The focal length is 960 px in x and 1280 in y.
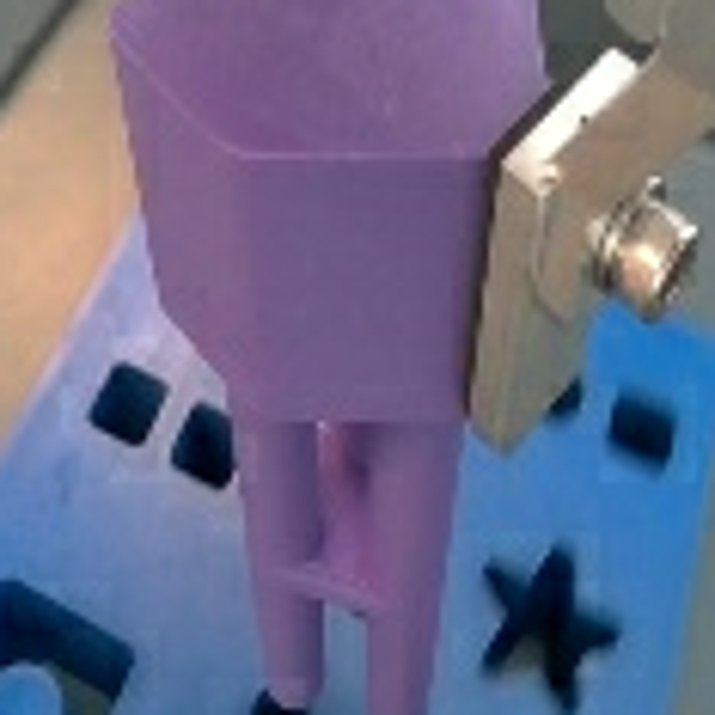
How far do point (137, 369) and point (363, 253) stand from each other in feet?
0.763

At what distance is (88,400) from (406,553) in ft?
0.622

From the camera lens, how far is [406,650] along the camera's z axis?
0.193 m

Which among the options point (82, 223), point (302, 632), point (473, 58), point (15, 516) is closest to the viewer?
point (473, 58)

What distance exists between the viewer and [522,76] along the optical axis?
117 mm

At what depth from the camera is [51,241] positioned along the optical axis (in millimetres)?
432

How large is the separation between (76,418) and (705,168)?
0.314 m

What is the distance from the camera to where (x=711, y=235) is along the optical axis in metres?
0.451

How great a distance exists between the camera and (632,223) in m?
0.106

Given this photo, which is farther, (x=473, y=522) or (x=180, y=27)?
(x=473, y=522)

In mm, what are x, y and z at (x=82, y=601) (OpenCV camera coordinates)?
(-88, 59, 298)

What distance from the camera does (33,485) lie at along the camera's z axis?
0.317m

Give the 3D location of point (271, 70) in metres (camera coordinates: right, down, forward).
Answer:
(-0.011, -0.027, 0.121)

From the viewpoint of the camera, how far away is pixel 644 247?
0.105m

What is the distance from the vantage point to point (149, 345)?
1.136ft

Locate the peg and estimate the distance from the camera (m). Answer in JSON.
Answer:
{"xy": [320, 174], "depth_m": 0.117}

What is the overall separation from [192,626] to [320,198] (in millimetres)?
200

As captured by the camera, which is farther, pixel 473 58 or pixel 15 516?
pixel 15 516
